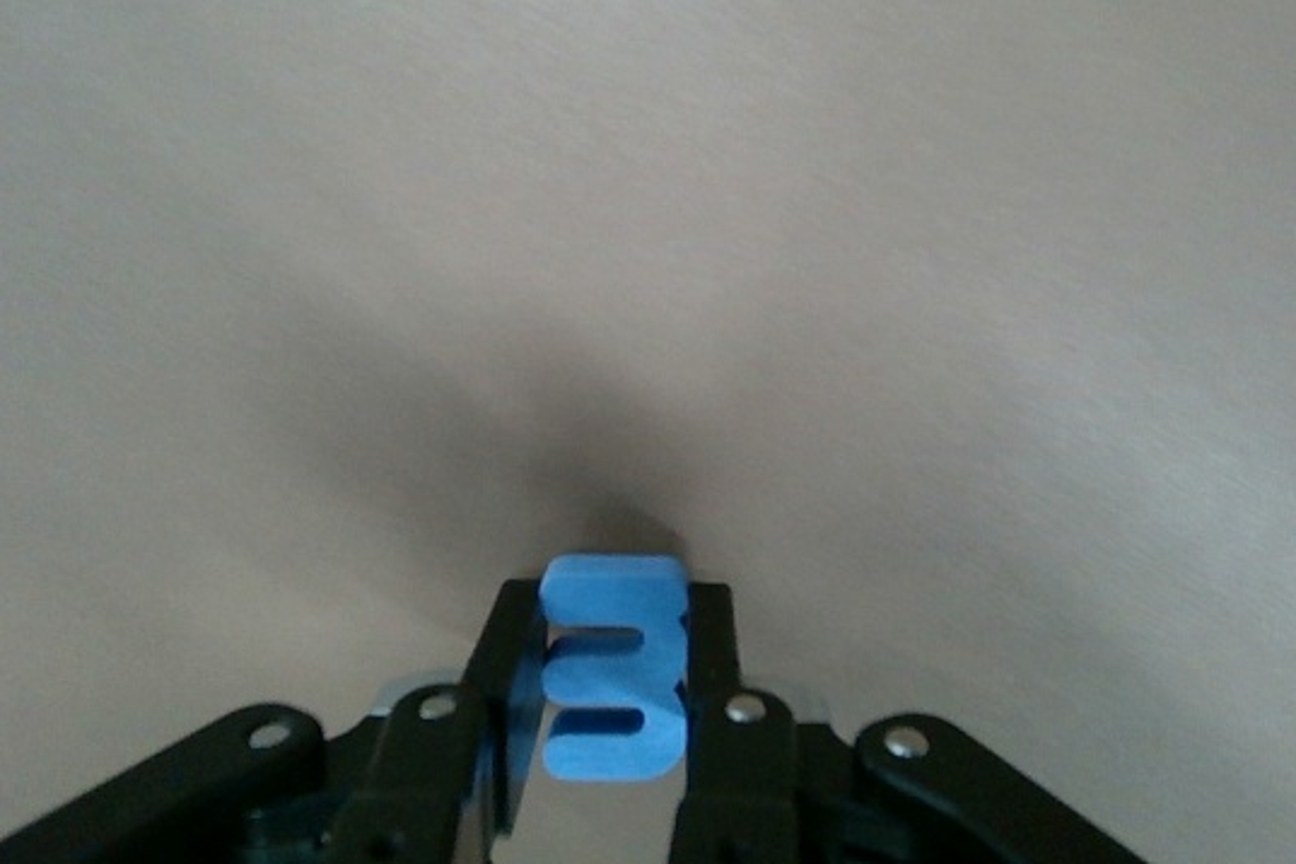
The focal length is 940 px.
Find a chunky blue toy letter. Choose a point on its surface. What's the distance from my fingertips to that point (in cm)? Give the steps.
Where the fingertips would meet: pixel (614, 665), depth ≈ 16.4 cm
Chunky blue toy letter: pixel (611, 667), depth ≈ 14.9 cm
Forward = object depth - fingertip depth = 14.9 - 16.4 = -1.5 cm
Right of the fingertips ≈ 0.0 cm
Down from the fingertips ≈ -0.6 cm
Straight-line distance = sqrt(forward^2 + right^2 + down^2) = sqrt((-1.5)^2 + 0.0^2 + (-0.6)^2) = 1.6 cm
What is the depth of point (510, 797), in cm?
12.8
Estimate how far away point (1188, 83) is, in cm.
15.5
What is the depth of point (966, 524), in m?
0.165
